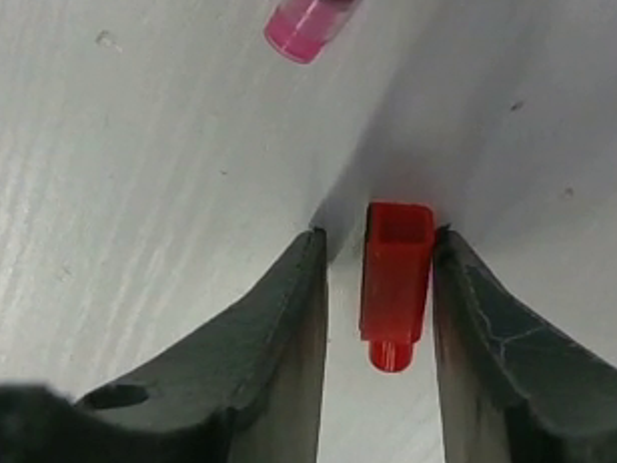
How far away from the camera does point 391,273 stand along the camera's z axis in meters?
0.142

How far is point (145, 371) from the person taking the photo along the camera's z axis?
0.286 feet

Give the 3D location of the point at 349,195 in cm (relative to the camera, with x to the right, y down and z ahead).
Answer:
(0.8, -0.7, 14.5)

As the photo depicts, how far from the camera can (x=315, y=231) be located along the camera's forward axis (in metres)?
0.145

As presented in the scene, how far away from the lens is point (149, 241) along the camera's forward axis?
0.157m

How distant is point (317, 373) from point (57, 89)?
6.6 cm

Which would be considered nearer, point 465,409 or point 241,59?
point 465,409

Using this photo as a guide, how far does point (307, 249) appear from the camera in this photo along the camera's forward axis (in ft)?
0.434

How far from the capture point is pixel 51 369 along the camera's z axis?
0.596ft

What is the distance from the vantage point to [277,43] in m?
0.121

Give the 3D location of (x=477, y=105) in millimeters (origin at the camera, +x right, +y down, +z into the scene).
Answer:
(29, -22, 131)

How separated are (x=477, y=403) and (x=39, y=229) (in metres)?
0.106

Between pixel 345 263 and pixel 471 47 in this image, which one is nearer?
pixel 471 47

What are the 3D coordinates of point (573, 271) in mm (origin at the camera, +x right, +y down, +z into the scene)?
(52, 8, 150)

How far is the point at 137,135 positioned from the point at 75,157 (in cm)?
1.3

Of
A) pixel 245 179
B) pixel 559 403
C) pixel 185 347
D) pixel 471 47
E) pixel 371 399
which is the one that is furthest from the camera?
pixel 371 399

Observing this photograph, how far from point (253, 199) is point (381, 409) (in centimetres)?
6.1

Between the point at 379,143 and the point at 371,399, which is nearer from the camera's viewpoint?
the point at 379,143

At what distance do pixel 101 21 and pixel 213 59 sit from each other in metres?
0.019

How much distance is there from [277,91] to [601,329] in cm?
8.3

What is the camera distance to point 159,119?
0.460ft

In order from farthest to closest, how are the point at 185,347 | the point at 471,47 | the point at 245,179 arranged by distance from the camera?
the point at 245,179 → the point at 471,47 → the point at 185,347

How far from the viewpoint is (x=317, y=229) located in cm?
14.5
